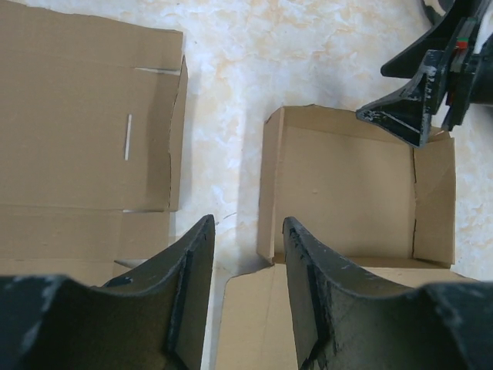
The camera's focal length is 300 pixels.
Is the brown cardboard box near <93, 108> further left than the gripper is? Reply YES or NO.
YES

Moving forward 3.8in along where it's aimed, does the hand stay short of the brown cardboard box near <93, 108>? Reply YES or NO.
YES

